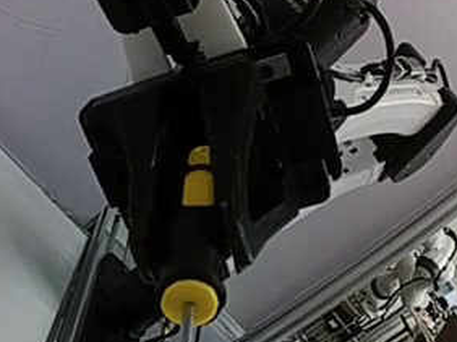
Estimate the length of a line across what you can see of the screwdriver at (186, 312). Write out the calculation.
True size ~ 1.4 cm
Endpoints: (162, 311), (217, 314)
Size in the image = sqrt((217 - 162)**2 + (314 - 311)**2) = 55 px
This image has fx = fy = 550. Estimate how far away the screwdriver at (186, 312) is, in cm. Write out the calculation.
Depth = focal length * true size / size in the image = 550 * 1.4 / 55 = 14.0 cm
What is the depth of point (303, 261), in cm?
78.3
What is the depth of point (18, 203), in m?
0.624
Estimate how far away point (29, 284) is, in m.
0.546
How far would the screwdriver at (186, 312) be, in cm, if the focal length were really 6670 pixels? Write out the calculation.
Depth = focal length * true size / size in the image = 6670 * 1.4 / 55 = 169.8 cm
